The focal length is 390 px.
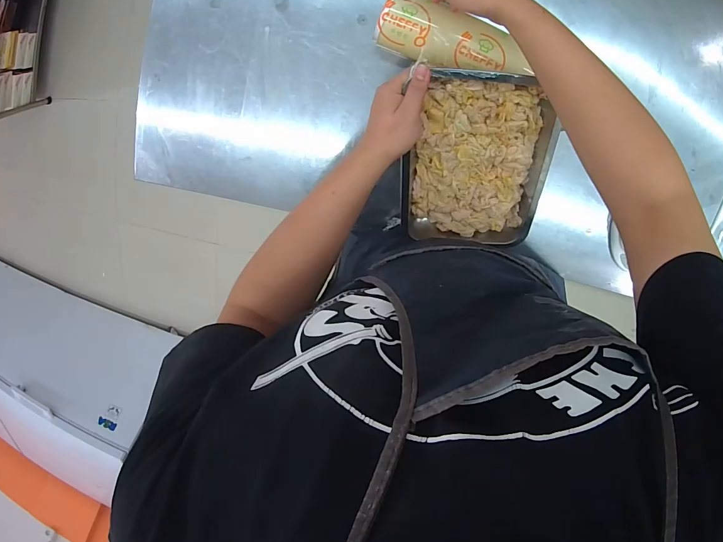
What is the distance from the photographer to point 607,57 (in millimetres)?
471

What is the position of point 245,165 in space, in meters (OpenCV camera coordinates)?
(-0.203, -0.182, 0.632)

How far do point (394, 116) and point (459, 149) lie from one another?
0.128 m

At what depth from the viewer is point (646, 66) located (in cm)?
46.2

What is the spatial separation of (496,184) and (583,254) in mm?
265

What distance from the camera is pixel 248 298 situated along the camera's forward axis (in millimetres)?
435

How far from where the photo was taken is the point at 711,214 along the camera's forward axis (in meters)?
0.557

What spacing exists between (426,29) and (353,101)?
0.177m

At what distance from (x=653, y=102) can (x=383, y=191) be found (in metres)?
0.536

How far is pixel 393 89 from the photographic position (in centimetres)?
42.5

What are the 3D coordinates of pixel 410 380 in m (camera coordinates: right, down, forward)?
(0.029, 0.065, 0.222)

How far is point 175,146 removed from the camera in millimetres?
612

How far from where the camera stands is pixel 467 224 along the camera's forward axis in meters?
0.612

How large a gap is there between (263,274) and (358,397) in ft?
0.848

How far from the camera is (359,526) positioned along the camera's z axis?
15.7cm

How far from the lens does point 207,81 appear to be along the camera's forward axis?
1.833ft

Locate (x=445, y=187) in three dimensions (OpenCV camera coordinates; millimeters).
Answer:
(127, -126, 567)

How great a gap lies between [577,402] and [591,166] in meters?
0.264
